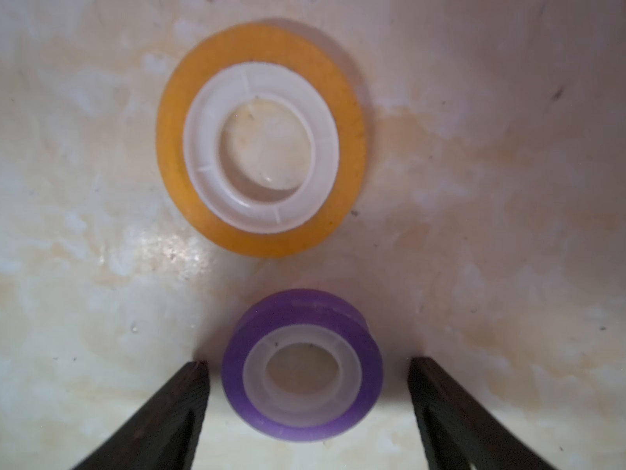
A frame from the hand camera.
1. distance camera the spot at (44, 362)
94 millimeters
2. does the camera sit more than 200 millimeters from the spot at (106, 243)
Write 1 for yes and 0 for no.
0
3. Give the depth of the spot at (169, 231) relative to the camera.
82 millimeters
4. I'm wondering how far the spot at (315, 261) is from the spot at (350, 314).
20 millimeters
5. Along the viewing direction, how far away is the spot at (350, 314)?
87 millimeters
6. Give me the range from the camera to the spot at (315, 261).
86 millimeters
